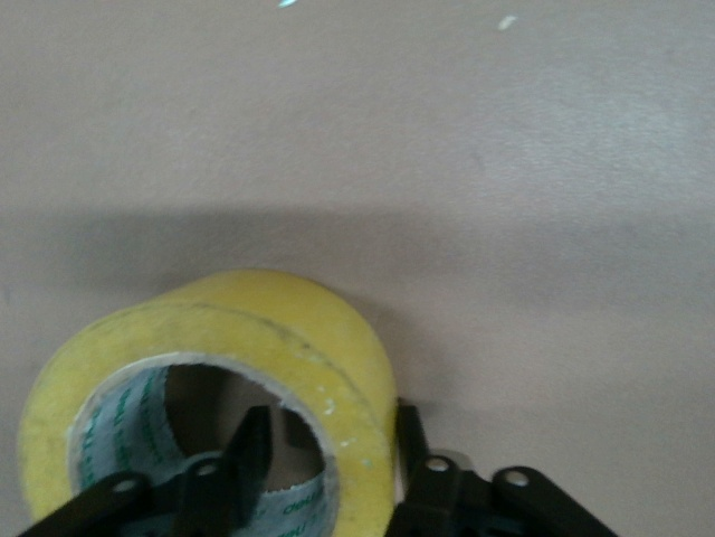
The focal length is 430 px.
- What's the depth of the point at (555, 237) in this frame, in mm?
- 139 millimeters
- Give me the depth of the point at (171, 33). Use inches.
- 5.4 inches
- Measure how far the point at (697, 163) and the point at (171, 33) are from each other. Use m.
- 0.170 meters
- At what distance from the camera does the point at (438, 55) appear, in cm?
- 13.1 centimeters
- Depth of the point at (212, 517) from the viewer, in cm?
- 8.9 centimeters
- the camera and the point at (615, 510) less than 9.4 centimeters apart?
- no
